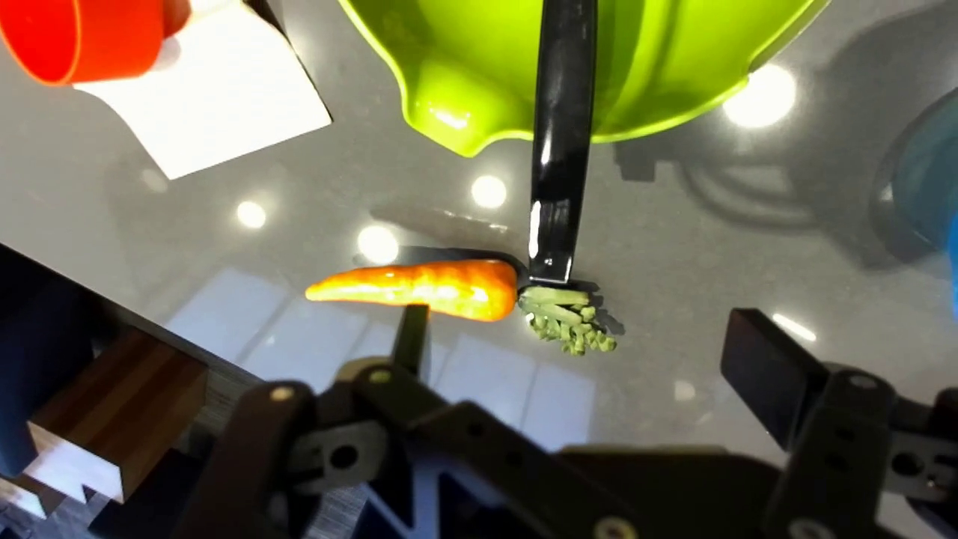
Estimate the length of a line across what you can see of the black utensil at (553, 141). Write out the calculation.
Real span: about 2.0 cm
Endpoints: (534, 140), (589, 144)
Span in pixels = sqrt((589 - 534)^2 + (144 - 140)^2) = 55 px
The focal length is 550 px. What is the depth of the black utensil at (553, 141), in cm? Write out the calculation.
Depth = focal length * real span / span in pixels = 550 * 2.0 / 55 = 20.0 cm
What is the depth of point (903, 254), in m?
0.296
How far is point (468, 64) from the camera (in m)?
0.239
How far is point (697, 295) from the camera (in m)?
0.351
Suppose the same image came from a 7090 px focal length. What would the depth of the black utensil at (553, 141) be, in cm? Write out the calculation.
Depth = focal length * real span / span in pixels = 7090 * 2.0 / 55 = 257.8 cm
